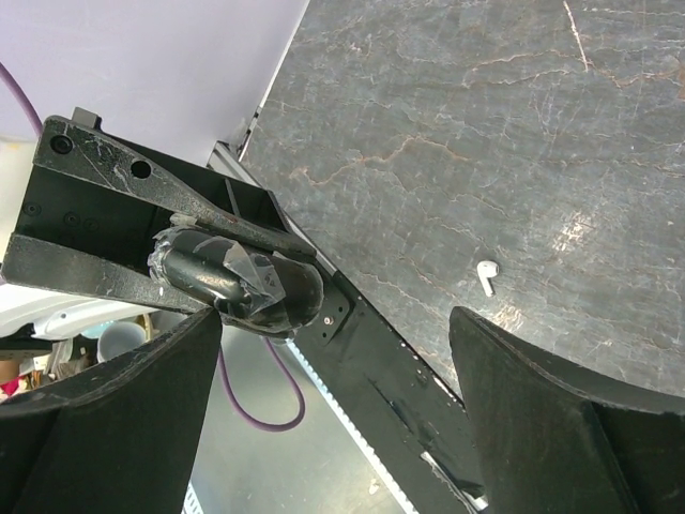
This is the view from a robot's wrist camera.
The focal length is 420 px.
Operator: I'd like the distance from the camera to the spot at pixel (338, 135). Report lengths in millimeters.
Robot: 521 millimeters
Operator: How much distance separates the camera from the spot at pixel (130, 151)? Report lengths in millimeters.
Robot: 171 millimeters
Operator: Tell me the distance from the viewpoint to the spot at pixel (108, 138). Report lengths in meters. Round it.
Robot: 0.17 meters
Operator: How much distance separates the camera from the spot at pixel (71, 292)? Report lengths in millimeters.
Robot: 174 millimeters
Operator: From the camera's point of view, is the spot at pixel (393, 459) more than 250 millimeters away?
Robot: Yep
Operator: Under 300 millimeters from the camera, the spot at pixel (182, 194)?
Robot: Yep
